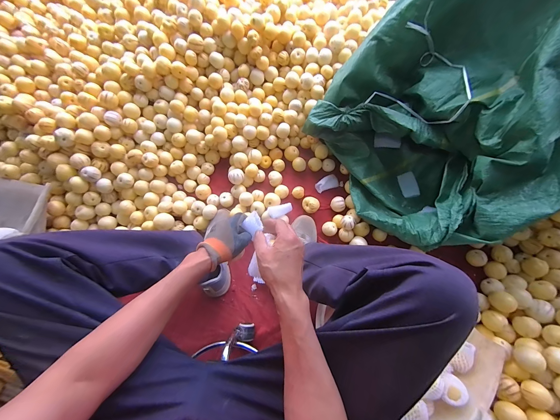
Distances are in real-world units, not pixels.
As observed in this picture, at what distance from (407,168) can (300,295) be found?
0.687 metres

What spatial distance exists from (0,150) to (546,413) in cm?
183.9

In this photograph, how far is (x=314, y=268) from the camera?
1.930 ft

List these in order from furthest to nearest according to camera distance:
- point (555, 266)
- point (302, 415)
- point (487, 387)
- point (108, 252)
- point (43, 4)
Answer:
point (43, 4)
point (555, 266)
point (487, 387)
point (108, 252)
point (302, 415)

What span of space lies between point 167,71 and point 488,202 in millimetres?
1063

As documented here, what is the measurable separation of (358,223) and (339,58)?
611 millimetres

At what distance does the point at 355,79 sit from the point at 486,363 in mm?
842

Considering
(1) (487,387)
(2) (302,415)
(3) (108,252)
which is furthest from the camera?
(1) (487,387)

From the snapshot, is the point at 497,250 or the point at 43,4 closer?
the point at 497,250

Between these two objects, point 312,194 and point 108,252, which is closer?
point 108,252

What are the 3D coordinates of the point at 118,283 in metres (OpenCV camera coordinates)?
(-0.339, 0.155, 0.499)

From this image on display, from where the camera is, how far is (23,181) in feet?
2.813

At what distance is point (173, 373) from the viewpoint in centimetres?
38.8

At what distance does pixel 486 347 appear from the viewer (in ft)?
2.023

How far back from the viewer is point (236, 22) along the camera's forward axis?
0.843m

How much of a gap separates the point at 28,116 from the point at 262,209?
2.754ft

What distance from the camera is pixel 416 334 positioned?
304 millimetres

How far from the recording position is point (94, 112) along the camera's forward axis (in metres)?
0.804

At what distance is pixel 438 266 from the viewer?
32.0 cm

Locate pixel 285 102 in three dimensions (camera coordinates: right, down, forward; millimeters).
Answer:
(20, -419, 923)

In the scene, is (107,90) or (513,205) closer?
(513,205)

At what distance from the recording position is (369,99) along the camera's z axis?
0.710 metres

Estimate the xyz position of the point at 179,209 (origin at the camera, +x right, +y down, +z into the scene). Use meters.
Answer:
(-0.345, -0.003, 0.811)
